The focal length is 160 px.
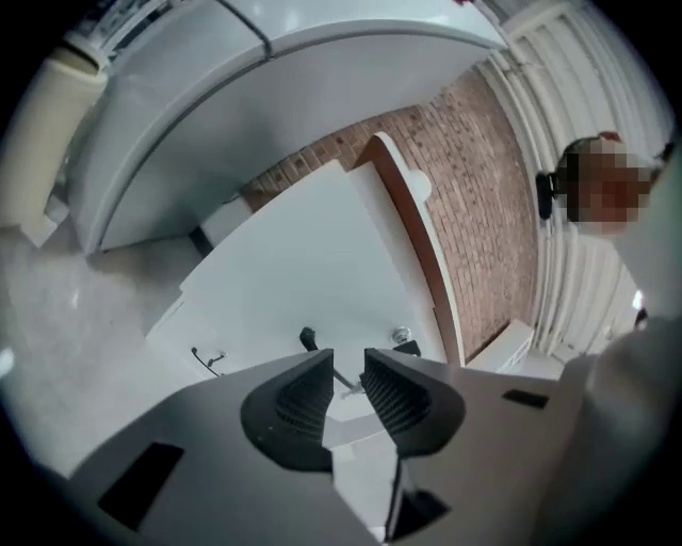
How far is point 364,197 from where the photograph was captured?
0.254 m

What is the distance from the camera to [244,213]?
0.688m

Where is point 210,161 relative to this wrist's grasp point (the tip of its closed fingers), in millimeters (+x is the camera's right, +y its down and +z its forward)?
(-399, -373, 226)

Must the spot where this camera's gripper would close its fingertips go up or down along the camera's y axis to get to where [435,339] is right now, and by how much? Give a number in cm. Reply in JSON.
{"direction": "down", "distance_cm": 13.1}

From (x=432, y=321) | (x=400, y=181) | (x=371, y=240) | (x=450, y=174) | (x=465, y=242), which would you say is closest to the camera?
(x=400, y=181)

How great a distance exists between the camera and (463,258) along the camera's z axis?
95.6 centimetres

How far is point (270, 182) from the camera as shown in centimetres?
67.8

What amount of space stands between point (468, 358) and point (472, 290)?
0.871m

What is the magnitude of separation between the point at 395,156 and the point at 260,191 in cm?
72.1

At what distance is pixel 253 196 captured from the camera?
68.1 centimetres

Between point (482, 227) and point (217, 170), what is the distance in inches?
58.63

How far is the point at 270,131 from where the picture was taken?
0.382 metres

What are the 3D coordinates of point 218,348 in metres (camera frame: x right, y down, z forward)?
(-0.285, 0.177, 0.292)

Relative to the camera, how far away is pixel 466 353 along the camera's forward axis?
1.275m

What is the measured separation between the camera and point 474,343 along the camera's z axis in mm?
1259

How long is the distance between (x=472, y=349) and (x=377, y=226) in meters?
1.823

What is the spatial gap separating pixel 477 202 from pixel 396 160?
44.14 inches

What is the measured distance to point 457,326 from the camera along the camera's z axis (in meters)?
0.286

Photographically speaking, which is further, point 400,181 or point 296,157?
point 296,157

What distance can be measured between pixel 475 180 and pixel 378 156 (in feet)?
3.658

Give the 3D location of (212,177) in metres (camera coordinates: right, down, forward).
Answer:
(-0.451, -0.320, 0.416)

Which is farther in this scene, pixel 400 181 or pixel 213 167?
pixel 213 167

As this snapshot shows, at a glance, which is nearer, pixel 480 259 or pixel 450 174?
pixel 450 174

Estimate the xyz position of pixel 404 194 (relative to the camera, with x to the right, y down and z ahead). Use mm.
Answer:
(90, -113, 219)

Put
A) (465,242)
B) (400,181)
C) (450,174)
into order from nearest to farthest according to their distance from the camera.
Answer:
(400,181) < (450,174) < (465,242)

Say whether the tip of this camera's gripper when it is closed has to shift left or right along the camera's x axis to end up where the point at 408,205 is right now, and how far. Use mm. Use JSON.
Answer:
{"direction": "right", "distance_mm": 90}

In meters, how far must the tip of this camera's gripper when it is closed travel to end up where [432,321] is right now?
0.332
